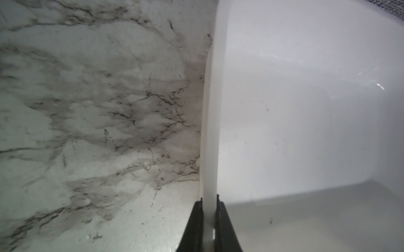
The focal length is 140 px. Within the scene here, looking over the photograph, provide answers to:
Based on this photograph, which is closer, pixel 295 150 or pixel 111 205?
pixel 111 205

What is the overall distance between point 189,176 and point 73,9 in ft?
0.54

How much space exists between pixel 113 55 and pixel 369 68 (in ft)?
1.07

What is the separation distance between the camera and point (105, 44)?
0.393 feet

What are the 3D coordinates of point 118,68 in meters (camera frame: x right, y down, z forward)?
(-0.077, -0.049, 0.123)

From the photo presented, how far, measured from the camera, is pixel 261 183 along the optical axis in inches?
6.48

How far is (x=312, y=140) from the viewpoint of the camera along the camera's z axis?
188 mm

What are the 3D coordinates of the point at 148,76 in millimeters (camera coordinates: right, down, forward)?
(-53, -45, 130)

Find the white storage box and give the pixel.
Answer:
(211,109)

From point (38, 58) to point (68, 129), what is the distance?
0.05 meters

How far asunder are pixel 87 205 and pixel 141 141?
6.4 cm

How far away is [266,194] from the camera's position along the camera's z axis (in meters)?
0.17

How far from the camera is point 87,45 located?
116 mm

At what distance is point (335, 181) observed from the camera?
0.20 m

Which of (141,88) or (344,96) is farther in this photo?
(344,96)

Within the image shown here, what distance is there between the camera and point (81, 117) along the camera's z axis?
0.378 feet

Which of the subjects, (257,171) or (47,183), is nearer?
(47,183)

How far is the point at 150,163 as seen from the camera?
0.13 metres
